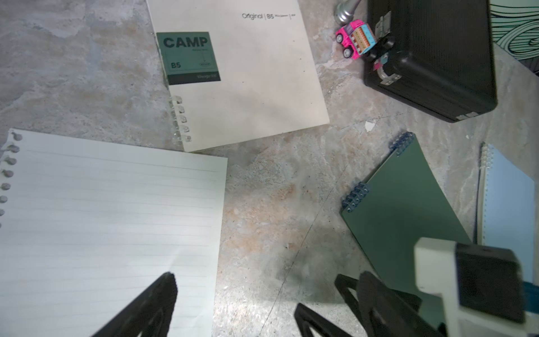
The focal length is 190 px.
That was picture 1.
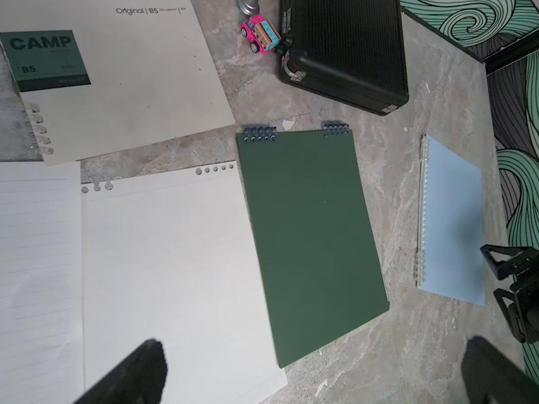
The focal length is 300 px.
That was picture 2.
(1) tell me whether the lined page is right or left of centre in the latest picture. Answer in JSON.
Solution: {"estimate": "left"}
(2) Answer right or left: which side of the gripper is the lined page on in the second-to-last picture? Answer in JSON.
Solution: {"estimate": "left"}
